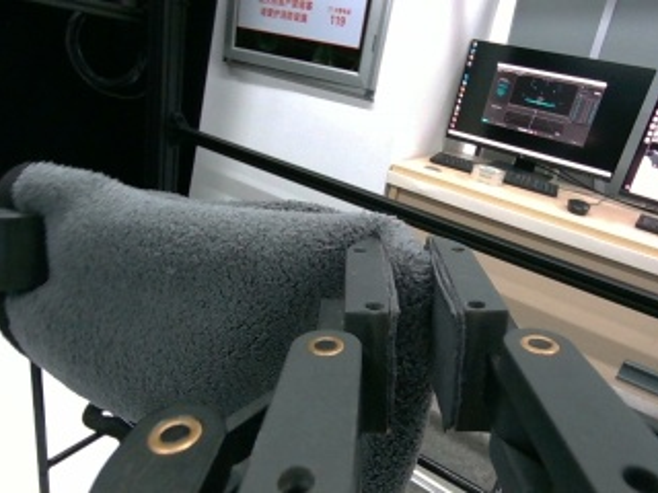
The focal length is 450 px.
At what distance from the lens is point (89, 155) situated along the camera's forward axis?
60.69 inches

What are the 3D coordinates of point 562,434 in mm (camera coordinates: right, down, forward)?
(27, 21, 49)

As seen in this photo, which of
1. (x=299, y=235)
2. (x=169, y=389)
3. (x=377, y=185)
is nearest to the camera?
(x=299, y=235)

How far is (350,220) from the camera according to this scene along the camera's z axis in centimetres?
11.4

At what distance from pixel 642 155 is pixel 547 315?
0.593 metres

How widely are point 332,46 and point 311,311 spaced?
4.800 ft

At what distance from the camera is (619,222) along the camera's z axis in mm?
1208

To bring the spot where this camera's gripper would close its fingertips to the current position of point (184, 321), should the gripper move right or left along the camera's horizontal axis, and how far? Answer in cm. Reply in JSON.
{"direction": "left", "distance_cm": 5.5}

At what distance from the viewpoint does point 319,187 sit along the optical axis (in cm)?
120.6

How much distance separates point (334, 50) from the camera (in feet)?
4.631

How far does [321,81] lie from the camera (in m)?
1.470

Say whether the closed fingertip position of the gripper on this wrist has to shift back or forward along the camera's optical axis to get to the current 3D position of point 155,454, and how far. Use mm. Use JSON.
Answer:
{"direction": "back", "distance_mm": 58}

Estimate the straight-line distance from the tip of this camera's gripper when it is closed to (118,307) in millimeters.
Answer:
86

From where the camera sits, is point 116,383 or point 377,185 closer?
point 116,383

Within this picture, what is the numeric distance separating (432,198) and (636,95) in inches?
28.58

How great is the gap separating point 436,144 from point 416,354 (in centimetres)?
167.4

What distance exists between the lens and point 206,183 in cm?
195.3

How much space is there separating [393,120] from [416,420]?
134.2 centimetres

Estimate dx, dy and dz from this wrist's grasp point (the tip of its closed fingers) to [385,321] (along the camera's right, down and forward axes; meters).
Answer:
(-0.009, 0.006, -0.038)

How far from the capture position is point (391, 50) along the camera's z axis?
4.307 ft

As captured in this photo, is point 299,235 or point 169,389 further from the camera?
point 169,389

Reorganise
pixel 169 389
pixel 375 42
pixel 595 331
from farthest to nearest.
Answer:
pixel 375 42, pixel 595 331, pixel 169 389

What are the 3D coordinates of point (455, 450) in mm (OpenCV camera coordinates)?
(388, 625, 1335)

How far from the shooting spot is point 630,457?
44mm

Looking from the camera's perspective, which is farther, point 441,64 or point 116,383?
point 441,64

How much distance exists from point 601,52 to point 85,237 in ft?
6.139

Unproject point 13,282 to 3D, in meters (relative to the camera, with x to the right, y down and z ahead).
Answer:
(-0.095, 0.011, 0.143)
